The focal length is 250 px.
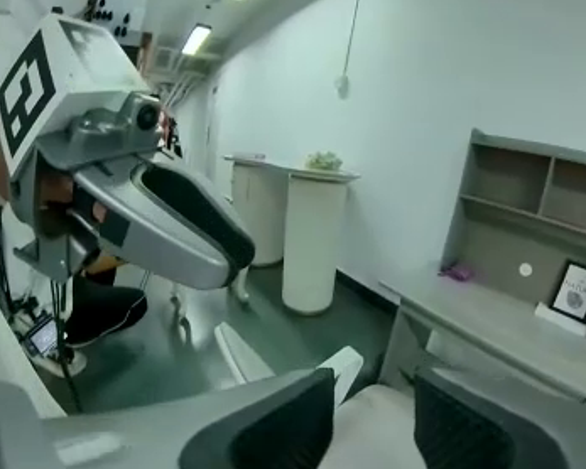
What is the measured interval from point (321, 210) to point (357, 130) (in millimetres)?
636

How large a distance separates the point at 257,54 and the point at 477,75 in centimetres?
267.7

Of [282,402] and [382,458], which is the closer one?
[282,402]

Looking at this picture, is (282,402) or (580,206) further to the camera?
(580,206)

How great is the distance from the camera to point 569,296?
542 mm

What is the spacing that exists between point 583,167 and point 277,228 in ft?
5.70

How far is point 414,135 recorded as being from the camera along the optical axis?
3.678ft

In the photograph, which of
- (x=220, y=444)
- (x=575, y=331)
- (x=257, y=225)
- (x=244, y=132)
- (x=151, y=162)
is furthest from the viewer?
(x=244, y=132)

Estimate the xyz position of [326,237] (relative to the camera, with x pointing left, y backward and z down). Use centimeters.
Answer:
(-16.3, -125.0, 1.2)

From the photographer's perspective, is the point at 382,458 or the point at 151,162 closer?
the point at 151,162

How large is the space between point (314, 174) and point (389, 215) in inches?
19.44

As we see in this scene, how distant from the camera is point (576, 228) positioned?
482 mm

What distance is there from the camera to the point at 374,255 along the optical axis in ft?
4.68

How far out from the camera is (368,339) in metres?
1.16

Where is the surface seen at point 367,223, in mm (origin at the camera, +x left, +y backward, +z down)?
(-432, -1452, -67)

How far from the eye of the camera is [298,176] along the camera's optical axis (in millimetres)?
1160

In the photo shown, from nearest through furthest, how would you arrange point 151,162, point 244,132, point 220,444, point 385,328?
point 220,444, point 151,162, point 385,328, point 244,132

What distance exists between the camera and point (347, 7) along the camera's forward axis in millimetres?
1460

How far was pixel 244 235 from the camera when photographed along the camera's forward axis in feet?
0.59

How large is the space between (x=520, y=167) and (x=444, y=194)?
0.36 m

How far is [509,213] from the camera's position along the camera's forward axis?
0.75m

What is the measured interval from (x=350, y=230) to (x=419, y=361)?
2.911ft

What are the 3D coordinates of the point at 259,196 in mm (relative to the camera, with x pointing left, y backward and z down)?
(226, -1731, -250)
